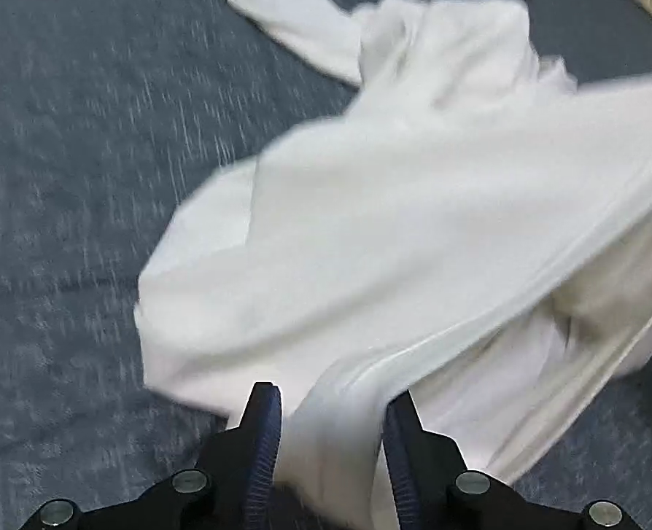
Input: Tell me how far into the scene the point at x=183, y=109 sits, measured from the camera.
Output: 264 mm
Input: Looking at this photo, what's the depth of the point at x=192, y=146?
Output: 250 mm
Input: which one closer to camera, the point at x=1, y=517 or the point at x=262, y=148?
Output: The point at x=1, y=517
Input: Which is at a greater distance from the camera, the point at x=211, y=481 or the point at x=30, y=286?
Output: The point at x=30, y=286
Input: Estimate depth: the point at x=227, y=345.
Output: 166 mm
